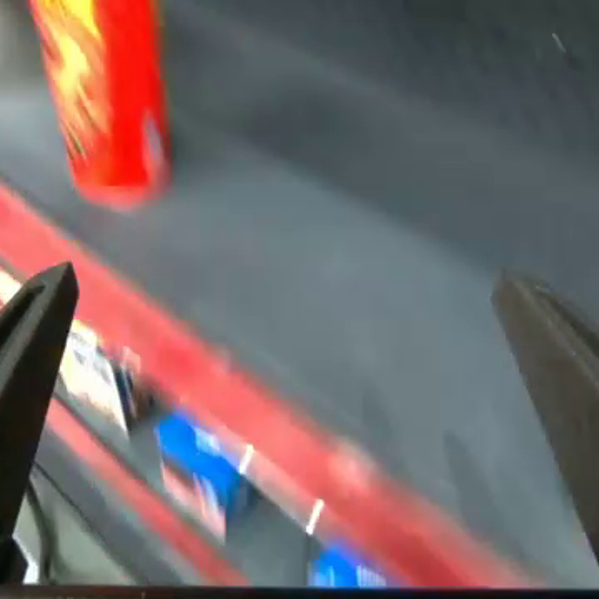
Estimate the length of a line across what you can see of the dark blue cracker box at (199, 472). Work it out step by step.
Actual size ≈ 12.5 cm
Edges: (156, 430), (240, 513)
Size in the image = √((240 - 156)² + (513 - 430)²) = 118 px
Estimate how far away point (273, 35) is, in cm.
48.8
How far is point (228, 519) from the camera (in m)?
0.577
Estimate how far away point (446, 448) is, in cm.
25.0
